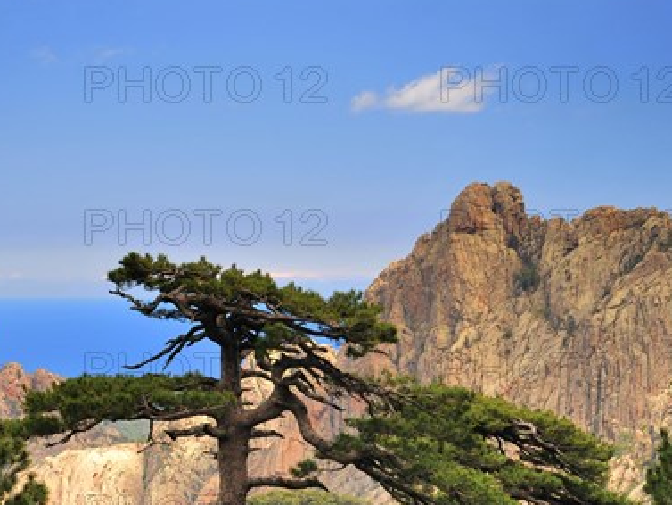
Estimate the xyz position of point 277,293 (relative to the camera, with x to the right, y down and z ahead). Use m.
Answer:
(-1.36, 0.96, 21.99)

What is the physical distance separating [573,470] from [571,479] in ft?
2.13

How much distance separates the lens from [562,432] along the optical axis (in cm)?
2479

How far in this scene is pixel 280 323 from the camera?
22.1 meters

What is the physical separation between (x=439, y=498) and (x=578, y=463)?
5.15 m

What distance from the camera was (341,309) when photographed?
71.1 feet

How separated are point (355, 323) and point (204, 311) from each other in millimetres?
4084

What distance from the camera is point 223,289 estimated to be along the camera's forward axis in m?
21.9

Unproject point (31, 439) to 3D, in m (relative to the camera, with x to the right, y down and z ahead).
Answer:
(-7.38, 4.54, 22.51)

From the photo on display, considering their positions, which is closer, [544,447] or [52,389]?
[52,389]

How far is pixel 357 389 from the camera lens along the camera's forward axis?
2320 centimetres

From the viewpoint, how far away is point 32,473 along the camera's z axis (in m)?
23.8

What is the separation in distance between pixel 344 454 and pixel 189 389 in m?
4.01

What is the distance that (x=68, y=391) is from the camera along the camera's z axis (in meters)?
20.8

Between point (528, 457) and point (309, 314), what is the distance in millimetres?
7887

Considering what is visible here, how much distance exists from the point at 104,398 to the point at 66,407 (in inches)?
32.8

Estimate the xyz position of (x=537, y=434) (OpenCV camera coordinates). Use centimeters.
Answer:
(512, 465, 2472)

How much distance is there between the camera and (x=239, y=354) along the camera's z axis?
2400cm

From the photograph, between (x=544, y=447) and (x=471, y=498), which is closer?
(x=471, y=498)

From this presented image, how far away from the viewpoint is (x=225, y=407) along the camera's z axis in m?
23.0
